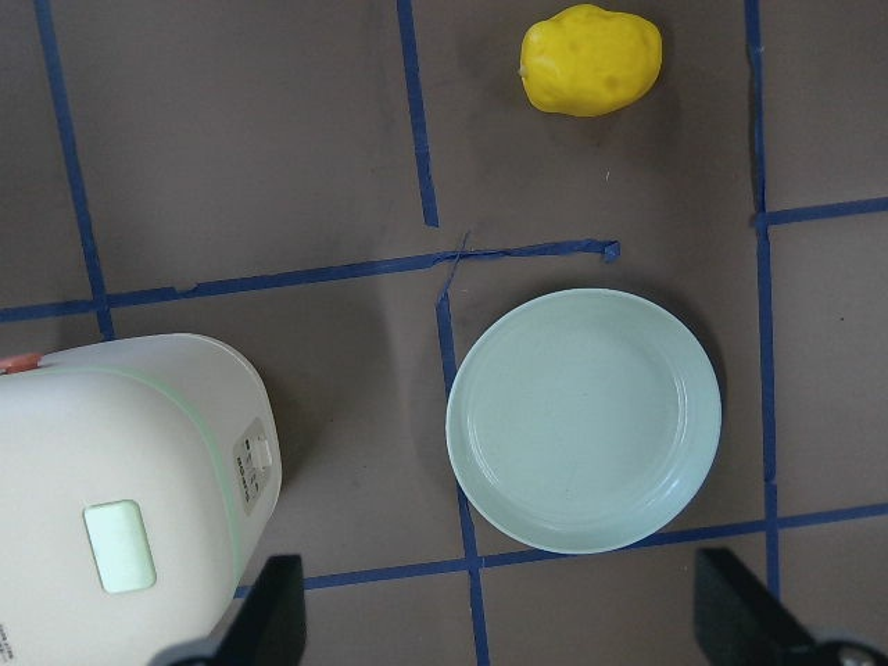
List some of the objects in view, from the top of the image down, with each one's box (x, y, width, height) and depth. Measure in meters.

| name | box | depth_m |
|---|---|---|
| yellow bell pepper | [519, 4, 143, 113] | 0.391 |
| white plate | [447, 289, 275, 265] | 0.479 |
| white rice cooker | [0, 334, 282, 332] | 0.299 |

